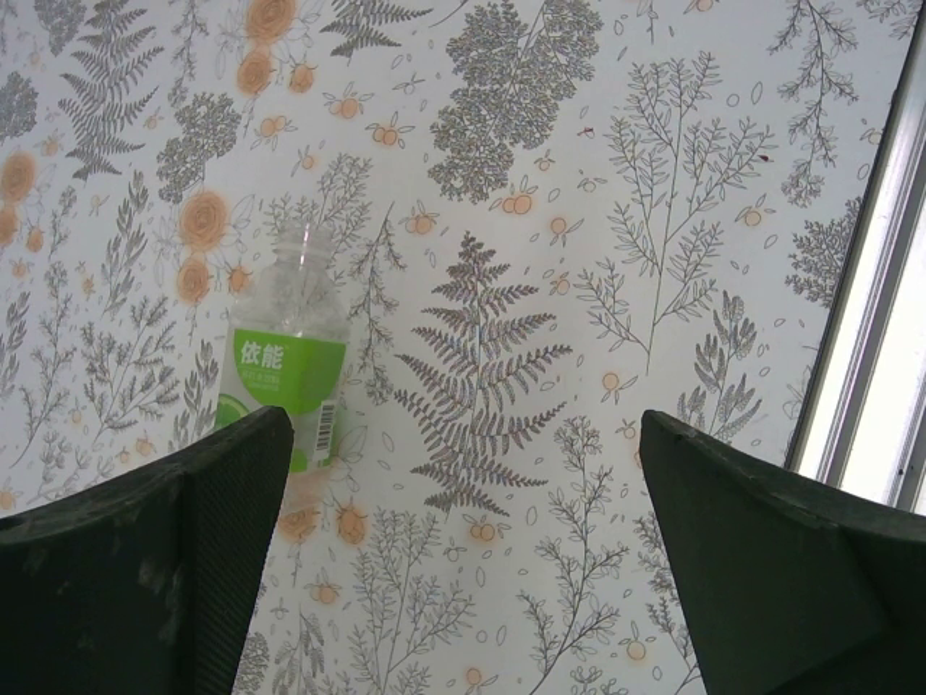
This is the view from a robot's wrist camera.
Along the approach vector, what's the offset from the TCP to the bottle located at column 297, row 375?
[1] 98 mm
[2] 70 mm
1
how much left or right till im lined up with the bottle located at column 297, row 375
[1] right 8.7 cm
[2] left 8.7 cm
2
